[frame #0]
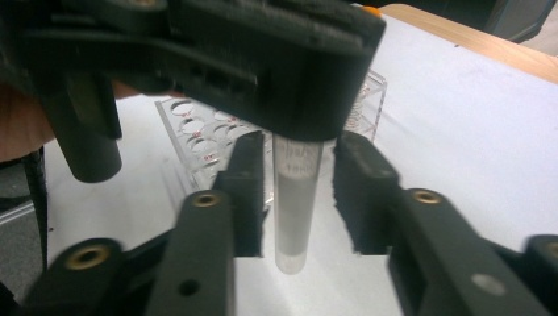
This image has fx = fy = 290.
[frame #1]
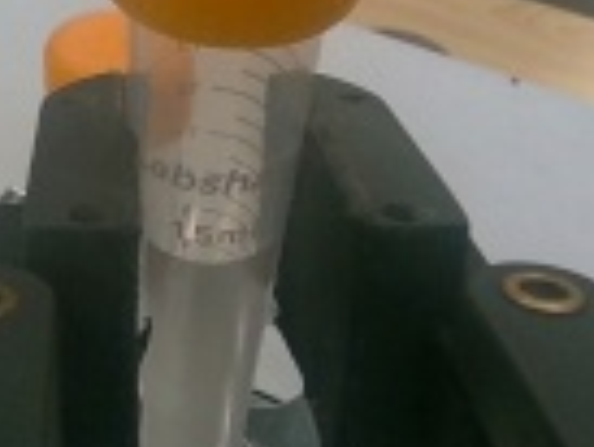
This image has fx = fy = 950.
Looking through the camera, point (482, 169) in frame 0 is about 23.7 centimetres away.
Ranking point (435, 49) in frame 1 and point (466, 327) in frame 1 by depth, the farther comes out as point (435, 49) in frame 1.
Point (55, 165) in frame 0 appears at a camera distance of 27.7 centimetres.
